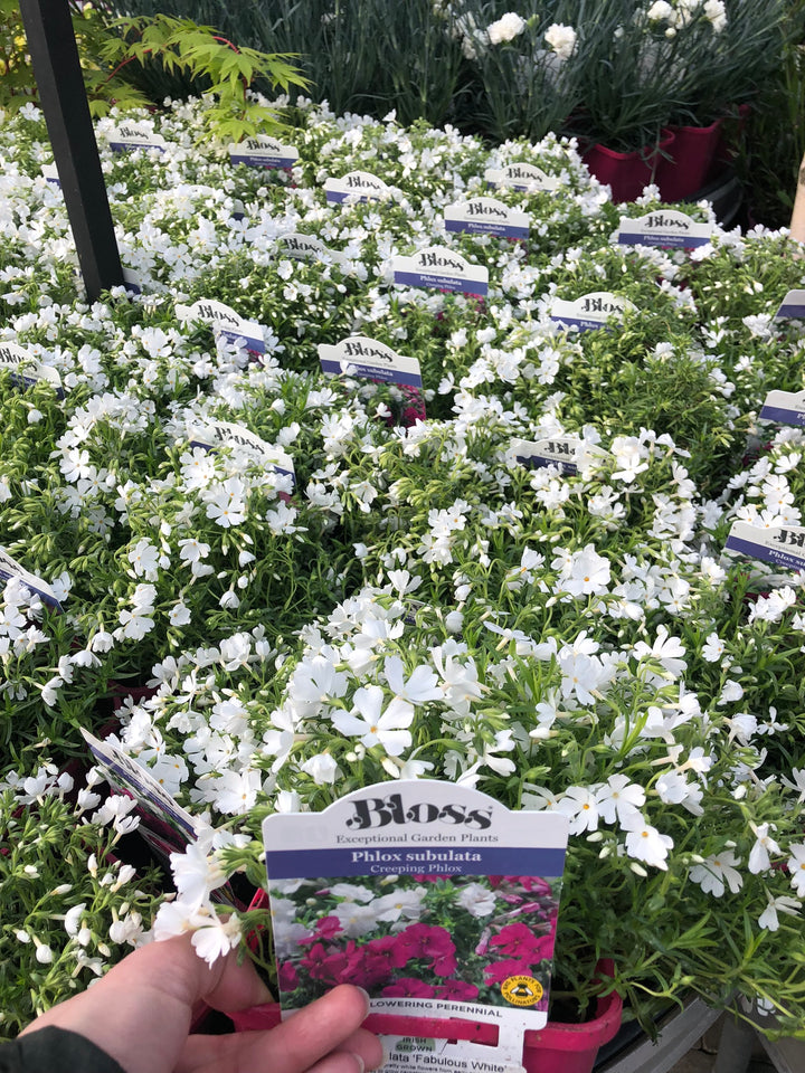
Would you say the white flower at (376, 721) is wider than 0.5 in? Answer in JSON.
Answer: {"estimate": true}
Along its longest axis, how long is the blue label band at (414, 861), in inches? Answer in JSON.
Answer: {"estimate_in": 3.6}
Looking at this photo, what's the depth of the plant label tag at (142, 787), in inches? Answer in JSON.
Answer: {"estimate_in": 17.7}
